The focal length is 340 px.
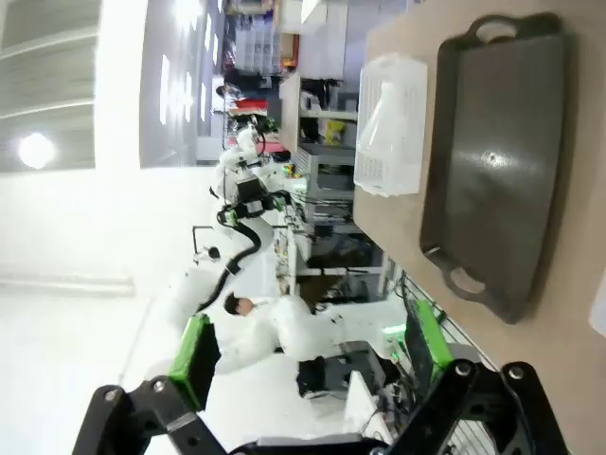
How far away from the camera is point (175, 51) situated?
13.644 ft

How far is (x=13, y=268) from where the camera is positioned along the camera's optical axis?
145.83 inches

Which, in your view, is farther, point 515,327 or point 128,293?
point 128,293

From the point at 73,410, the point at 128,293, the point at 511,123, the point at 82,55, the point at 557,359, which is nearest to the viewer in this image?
the point at 557,359

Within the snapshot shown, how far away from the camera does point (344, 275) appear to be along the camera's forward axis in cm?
294.8

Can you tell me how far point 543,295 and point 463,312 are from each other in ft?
0.61

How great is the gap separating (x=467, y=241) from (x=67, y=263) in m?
4.92

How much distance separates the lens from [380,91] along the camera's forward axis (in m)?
0.77

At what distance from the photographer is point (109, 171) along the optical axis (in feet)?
12.37

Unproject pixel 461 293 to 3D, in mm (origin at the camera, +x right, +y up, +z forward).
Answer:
(237, -90, 475)

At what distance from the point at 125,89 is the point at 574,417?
455.7 cm

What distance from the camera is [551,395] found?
0.31 m

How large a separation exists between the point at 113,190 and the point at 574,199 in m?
4.50

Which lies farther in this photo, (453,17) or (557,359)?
(453,17)

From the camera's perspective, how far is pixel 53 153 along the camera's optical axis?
3537 mm

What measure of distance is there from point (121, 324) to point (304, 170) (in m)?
2.98

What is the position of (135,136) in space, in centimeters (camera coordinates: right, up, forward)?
(-206.0, 119.3, 372.9)

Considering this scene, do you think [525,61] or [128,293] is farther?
[128,293]

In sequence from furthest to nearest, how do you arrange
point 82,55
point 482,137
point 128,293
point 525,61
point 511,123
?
point 128,293 > point 82,55 > point 482,137 > point 511,123 > point 525,61

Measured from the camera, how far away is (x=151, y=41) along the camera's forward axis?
3.52m

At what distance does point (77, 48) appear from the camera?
10.478 feet

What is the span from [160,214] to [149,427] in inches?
172.69

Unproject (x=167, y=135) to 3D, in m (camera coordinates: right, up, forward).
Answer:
(-1.931, 1.386, 4.425)
